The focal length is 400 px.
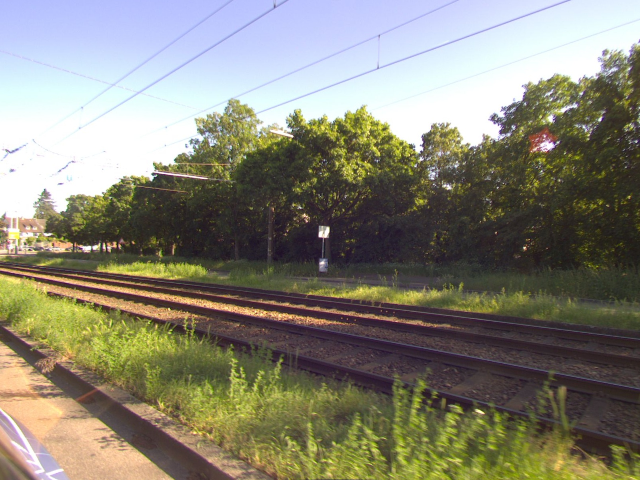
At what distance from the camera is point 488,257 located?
24.5 meters

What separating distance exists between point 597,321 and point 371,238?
21.8 meters

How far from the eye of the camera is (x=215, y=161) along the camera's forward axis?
37.0m

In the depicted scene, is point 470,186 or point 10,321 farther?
point 470,186

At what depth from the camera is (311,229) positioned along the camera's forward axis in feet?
110

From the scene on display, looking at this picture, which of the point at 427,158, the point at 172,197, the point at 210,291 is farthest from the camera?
the point at 172,197

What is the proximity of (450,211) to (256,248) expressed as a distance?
20.0m

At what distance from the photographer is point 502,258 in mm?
26297

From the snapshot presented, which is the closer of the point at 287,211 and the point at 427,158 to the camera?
the point at 427,158

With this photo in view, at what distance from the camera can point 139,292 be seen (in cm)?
1535

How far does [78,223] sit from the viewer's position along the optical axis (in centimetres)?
7736

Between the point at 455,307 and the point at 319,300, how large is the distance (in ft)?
14.3

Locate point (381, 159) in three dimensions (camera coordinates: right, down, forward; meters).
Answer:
(4.78, -6.08, 30.76)

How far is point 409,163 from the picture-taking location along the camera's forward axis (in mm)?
28660

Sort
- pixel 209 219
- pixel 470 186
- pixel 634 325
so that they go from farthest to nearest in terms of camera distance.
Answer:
pixel 209 219
pixel 470 186
pixel 634 325

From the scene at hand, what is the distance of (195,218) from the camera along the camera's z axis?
140 ft

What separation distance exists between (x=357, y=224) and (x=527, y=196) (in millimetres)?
14232

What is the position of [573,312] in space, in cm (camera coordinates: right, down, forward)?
(528, 148, 810)

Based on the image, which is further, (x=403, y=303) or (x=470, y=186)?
(x=470, y=186)

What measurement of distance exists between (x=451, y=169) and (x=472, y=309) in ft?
68.0

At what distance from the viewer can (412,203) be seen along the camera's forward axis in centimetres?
2895

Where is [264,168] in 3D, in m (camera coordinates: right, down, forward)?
(-3.75, -4.72, 27.33)

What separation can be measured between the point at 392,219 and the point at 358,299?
18.0m
